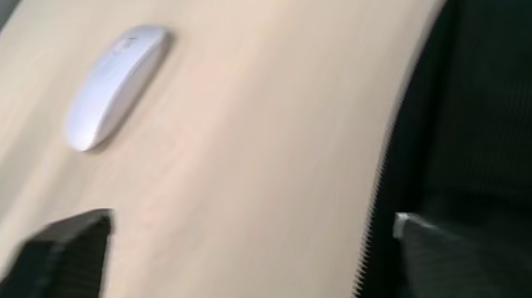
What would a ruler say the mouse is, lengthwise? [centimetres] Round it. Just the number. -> 11
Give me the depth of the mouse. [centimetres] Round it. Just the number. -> 38
